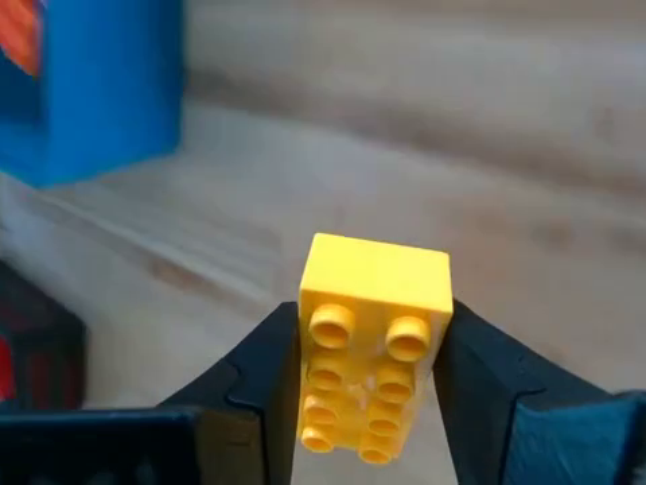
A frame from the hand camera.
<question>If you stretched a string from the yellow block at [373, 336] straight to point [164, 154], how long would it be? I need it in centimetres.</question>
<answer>Somewhere around 16.6 centimetres.</answer>
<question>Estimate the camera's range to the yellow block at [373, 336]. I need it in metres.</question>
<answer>About 0.092 metres from the camera.</answer>
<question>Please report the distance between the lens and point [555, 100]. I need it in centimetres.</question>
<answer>Approximately 13.6 centimetres.</answer>
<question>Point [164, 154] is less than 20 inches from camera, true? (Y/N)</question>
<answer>Y</answer>
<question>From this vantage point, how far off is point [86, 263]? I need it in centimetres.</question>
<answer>It's about 29.6 centimetres away.</answer>
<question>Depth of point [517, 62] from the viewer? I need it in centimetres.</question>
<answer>Looks like 13.9 centimetres.</answer>
